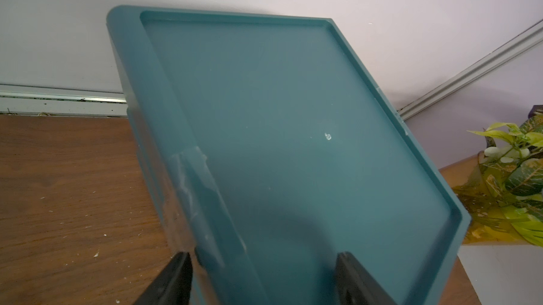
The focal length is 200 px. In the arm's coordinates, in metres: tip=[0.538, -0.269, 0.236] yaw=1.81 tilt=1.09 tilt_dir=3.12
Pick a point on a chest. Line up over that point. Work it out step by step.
Chest: at (292, 134)
Where the gripper would land: (268, 249)
Error right in the image ~ 0.013 m
Error up in the image ~ 0.060 m
Image right, in the arm's axes = (cos(yaw), sin(yaw)) = (cos(1.81), sin(1.81)) = (-0.237, 0.972)
Image up, in the arm's axes = (-sin(yaw), cos(yaw)) = (-0.972, -0.237)
Move = error right * image right + error up * image up = 0.013 * (-0.237, 0.972) + 0.060 * (-0.972, -0.237) = (-0.061, -0.002) m
Goal = tip + move = (0.538, -0.269) + (-0.061, -0.002) = (0.477, -0.271) m
Distance to move = sqrt((-0.061)**2 + (-0.002)**2) = 0.061 m
Lined up already (within 0.02 m)? 0.061 >= 0.02, so no
